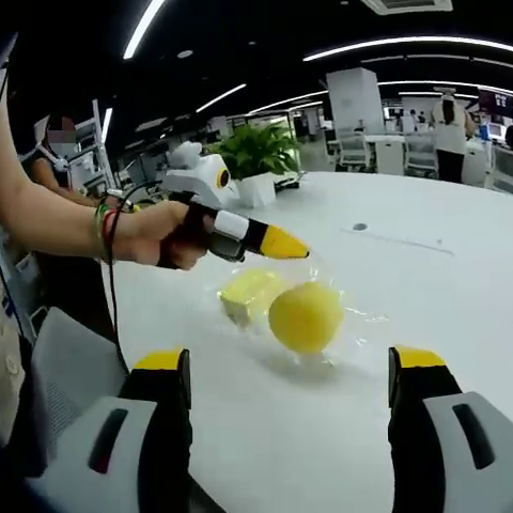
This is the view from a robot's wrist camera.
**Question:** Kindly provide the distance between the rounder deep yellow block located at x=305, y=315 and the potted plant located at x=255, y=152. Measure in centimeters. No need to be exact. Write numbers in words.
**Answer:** Sixty-six centimetres

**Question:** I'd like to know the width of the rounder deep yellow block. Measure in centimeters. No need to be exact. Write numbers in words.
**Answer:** Eight centimetres

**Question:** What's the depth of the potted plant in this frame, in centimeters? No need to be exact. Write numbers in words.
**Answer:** Seventy-three centimetres

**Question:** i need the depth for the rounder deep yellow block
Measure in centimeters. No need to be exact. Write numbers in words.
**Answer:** Twenty-three centimetres

